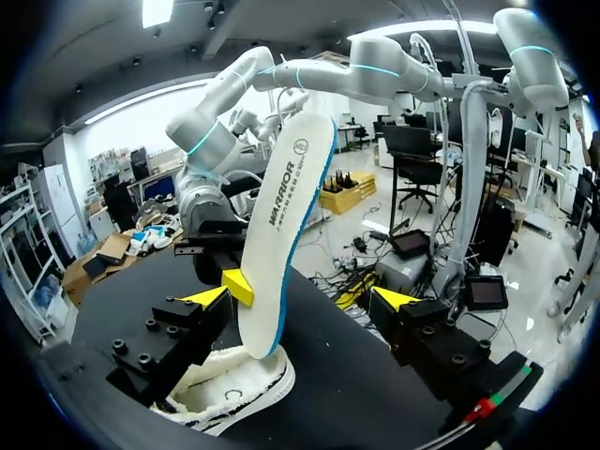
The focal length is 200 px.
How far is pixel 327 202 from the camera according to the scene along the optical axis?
2.255m

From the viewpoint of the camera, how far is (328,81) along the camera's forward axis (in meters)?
0.391

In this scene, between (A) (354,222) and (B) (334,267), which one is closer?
(B) (334,267)

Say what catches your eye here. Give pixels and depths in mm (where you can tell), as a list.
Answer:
- insole [281,220]: 150 mm
- shoe [230,395]

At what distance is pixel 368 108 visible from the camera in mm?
5443

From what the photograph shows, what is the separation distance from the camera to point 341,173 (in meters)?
2.314

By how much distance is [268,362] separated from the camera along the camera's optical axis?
0.210 metres

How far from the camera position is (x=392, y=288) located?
3.086 feet

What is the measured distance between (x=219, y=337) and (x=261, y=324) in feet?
0.531

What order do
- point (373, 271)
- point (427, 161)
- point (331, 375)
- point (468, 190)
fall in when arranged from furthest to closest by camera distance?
point (373, 271)
point (427, 161)
point (468, 190)
point (331, 375)

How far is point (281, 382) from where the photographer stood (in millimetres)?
170

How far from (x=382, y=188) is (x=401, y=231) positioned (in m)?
1.265

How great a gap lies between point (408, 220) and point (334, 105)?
5.013 metres

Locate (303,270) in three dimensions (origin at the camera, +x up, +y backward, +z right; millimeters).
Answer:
(-392, -1513, 10)

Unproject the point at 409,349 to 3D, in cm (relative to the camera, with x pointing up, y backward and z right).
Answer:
(-5.2, -5.8, 4.3)

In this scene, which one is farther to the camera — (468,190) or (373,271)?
(373,271)

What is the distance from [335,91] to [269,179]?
39.2 cm

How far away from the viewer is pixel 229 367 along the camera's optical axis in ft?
0.646
